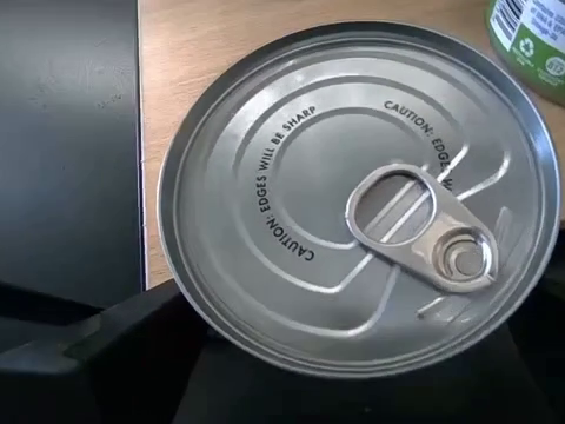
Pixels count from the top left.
The range from the camera to the can at pixel (360, 187) is 10.0 centimeters.
Width-wise, the silver pull-tab lid comes in at 2.2 centimeters.
A ruler laid along the silver pull-tab lid would read about 3.9 centimeters.
